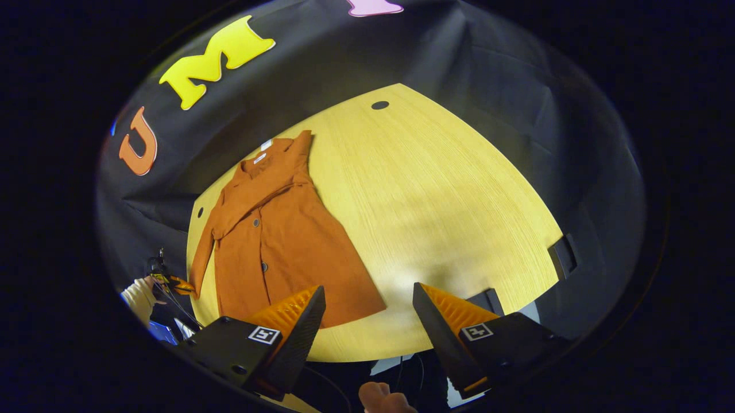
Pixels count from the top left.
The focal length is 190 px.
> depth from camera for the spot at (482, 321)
Around 7.2 cm
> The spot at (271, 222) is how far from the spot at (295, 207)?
Around 7.3 cm
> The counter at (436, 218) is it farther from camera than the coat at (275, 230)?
No
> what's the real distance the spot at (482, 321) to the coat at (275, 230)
Around 38.3 cm
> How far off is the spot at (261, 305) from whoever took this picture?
Around 28.1 cm
